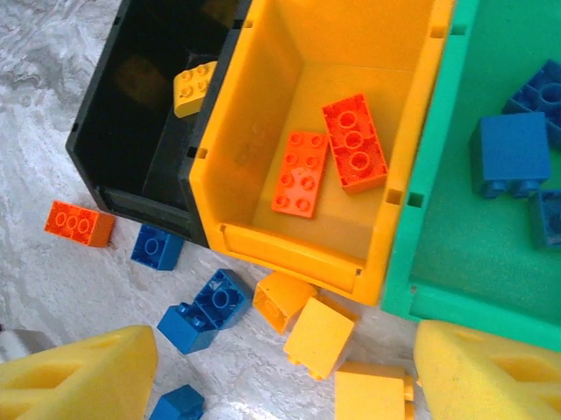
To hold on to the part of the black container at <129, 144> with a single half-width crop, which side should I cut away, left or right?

right

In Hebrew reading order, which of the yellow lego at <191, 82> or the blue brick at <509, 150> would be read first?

the blue brick

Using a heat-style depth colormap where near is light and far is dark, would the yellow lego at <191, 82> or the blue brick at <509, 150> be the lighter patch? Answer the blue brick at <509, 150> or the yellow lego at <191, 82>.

the blue brick

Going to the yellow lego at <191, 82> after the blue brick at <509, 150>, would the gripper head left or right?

left

